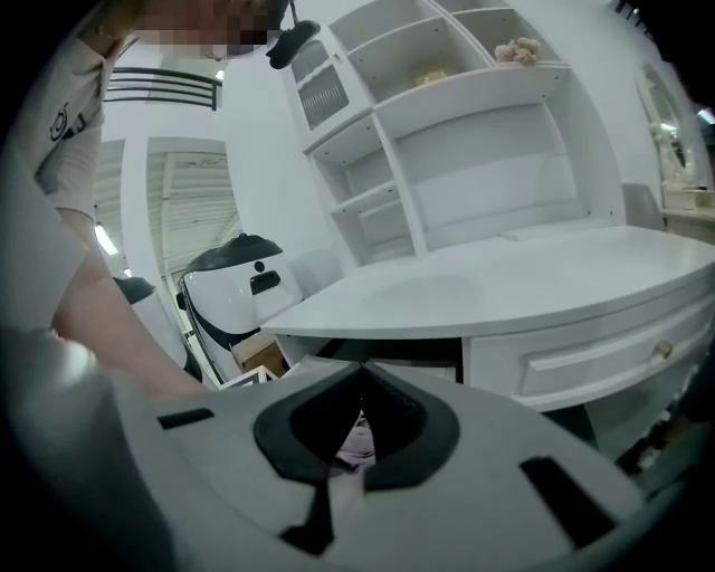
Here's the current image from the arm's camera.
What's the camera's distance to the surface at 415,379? 80mm.
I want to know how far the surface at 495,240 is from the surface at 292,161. 1019mm.
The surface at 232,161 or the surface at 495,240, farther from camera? The surface at 232,161.
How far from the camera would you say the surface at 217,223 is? 2857mm.
